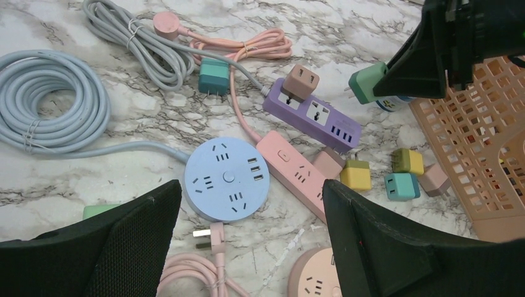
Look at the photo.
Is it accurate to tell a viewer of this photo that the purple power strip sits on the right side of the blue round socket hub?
yes
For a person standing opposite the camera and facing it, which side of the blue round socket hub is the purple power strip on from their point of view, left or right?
left
